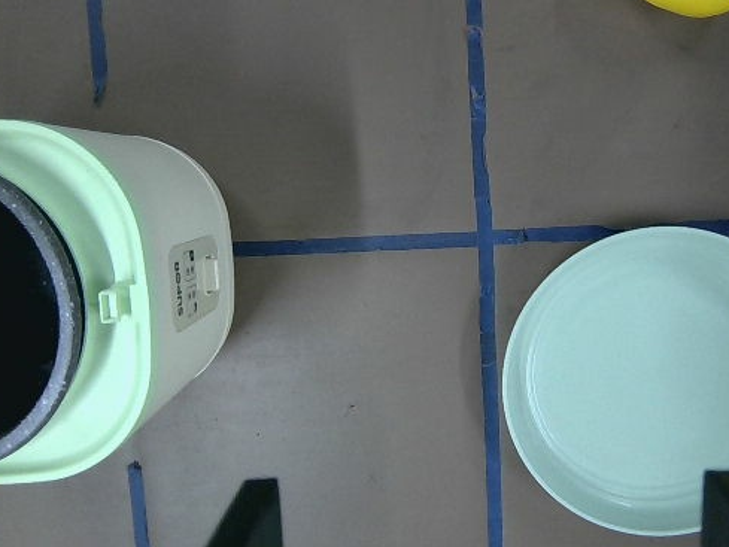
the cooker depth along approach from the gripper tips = 17.7 cm
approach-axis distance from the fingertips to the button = 22.6 cm
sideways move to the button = left: 13.8 cm
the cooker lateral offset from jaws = left: 14.3 cm
